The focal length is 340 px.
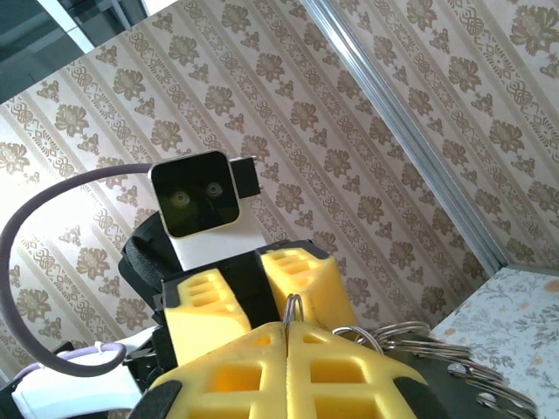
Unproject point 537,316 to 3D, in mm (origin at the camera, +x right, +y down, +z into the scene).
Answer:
(459, 192, 605)

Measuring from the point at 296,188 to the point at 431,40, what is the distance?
392 millimetres

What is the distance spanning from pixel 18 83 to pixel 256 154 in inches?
106.33

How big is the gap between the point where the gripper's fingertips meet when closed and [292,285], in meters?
0.031

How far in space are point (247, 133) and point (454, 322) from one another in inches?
24.28

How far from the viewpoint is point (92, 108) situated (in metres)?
0.723

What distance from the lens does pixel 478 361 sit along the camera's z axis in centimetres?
60.1

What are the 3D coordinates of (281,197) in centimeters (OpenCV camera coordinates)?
(-0.1, -2.6, 78.3)

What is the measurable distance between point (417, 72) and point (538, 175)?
0.296m

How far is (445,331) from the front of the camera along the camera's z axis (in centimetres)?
72.6

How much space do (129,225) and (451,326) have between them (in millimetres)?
723

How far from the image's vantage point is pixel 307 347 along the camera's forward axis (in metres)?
0.075

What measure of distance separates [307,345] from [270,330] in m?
0.012

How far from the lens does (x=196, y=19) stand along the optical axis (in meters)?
0.764

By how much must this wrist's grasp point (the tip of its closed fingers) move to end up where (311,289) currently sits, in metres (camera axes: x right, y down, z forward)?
(0.009, -0.008, 0.023)

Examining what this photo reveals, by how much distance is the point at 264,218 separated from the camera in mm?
775

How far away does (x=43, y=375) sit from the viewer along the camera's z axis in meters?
0.355

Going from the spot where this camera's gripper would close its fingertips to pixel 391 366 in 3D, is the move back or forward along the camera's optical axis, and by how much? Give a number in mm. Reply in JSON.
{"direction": "back", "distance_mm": 27}

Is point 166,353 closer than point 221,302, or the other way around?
point 221,302

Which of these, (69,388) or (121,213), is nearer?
(69,388)

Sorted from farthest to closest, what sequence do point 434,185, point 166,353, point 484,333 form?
1. point 434,185
2. point 484,333
3. point 166,353

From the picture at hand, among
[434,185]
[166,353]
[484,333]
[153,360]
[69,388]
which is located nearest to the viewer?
[166,353]

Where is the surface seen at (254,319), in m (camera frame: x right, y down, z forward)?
(-0.015, 0.059, 0.181)

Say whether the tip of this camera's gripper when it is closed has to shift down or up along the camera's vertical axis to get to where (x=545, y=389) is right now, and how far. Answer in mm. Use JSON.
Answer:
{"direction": "down", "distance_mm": 224}

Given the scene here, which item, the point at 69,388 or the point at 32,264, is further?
the point at 32,264

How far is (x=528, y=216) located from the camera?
68.1 centimetres

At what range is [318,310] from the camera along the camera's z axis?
0.372 ft
